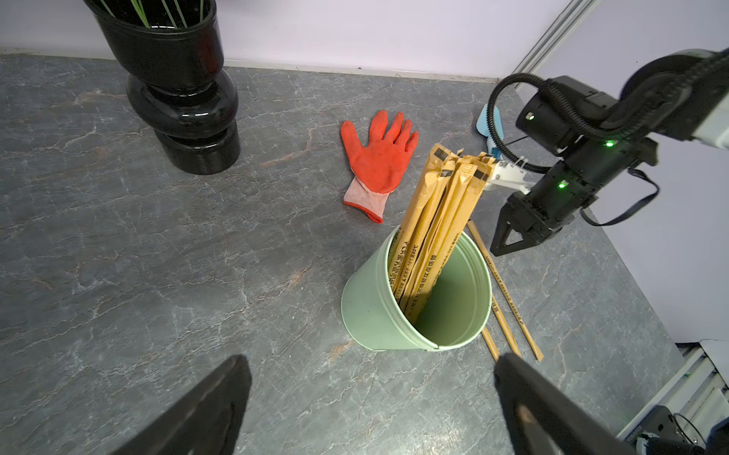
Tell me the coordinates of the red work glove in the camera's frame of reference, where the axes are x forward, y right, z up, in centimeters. 44.1, 2.0, 10.7
